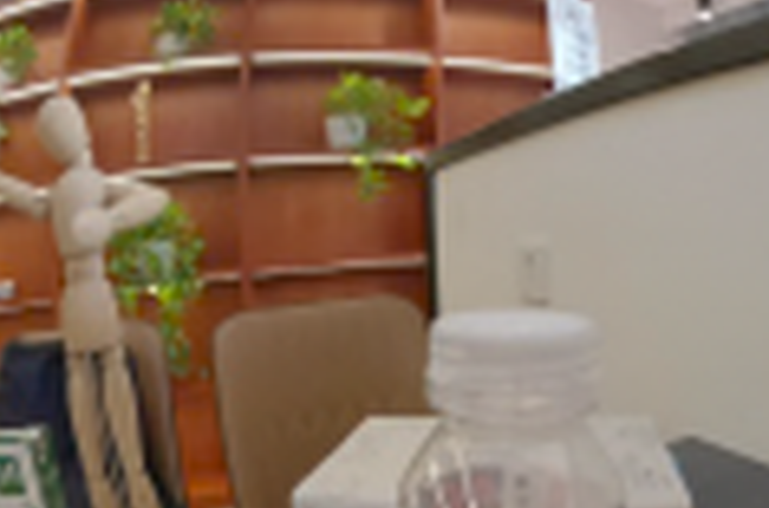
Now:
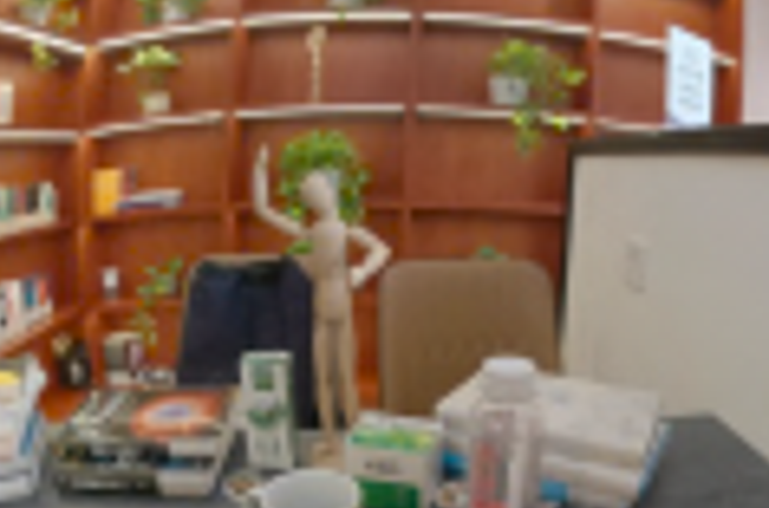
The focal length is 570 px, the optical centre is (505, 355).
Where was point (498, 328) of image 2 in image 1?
[368, 384]
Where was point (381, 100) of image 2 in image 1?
[211, 158]
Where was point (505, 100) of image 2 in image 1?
[343, 143]
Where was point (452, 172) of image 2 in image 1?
[293, 229]
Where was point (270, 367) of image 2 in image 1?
[15, 457]
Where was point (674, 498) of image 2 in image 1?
out of view
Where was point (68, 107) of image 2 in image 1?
out of view
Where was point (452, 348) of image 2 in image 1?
[314, 416]
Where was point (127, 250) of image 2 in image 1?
out of view
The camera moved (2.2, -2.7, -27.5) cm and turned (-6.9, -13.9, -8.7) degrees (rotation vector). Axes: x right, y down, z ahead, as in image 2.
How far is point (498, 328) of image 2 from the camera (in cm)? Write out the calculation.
In image 1: (368, 384)
Lens distortion: small
Corrected for the turn = (368, 384) rotated by (6.9, 13.9, 8.7) degrees = (511, 305)
Shift in y = 305 − 328 = -23 px
Pixels from centre = 305 − 355 = -50 px
Depth = (focal length × move down − pixels from centre × move ahead) ÷ shift = (570 × (-2.7) − (-50) × (-27.5)) ÷ (-23) = (-1539 − 1375) ÷ (-23) = -2914 ÷ (-23) = 126.7 cm
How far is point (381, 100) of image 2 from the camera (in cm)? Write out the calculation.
In image 1: (211, 158)
Lens distortion: too large to triangulate
Estimated depth ≈ 234.9 cm
